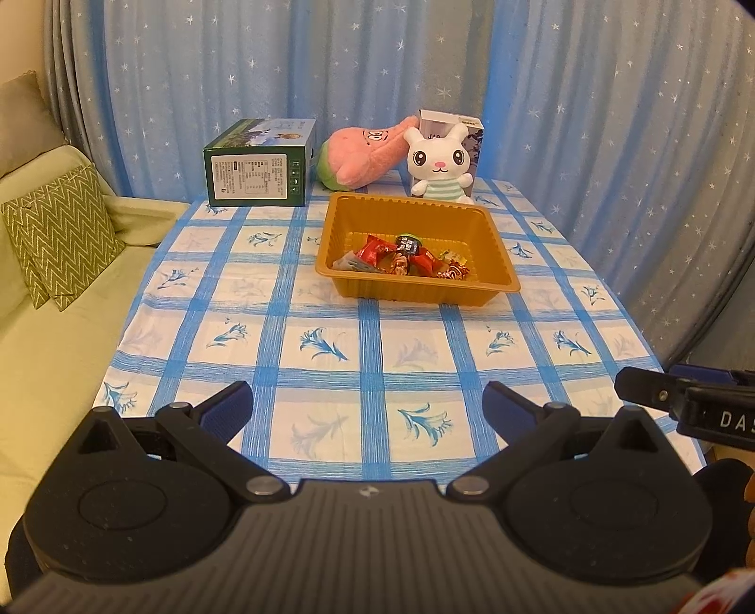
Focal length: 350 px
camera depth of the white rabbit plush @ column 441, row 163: 24.5 inches.
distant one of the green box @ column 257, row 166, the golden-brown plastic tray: The green box.
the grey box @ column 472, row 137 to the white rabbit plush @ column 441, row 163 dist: 4.5 inches.
